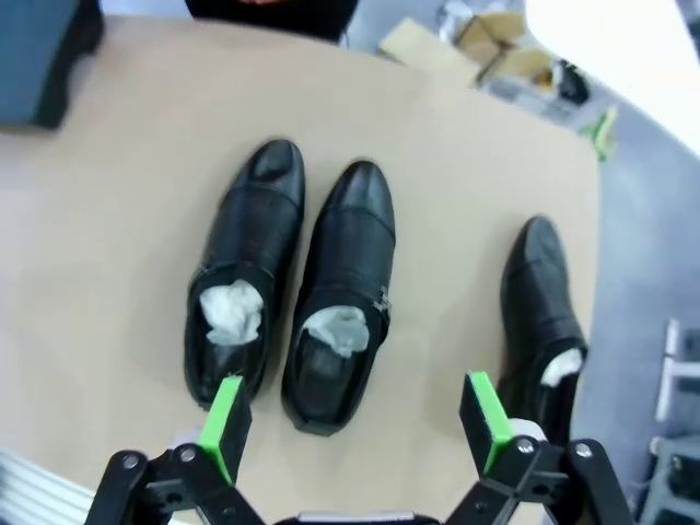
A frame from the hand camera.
### Ignore everything else; how wide is the buckled black dress shoe at <254, 235>?
That'd be about 7.5 cm.

### What depth does the camera see the textured black shoe at <545, 341> at?
Roughly 35.0 cm from the viewpoint.

### distance from camera to the buckled black dress shoe at <254, 235>?
Around 33.5 cm.

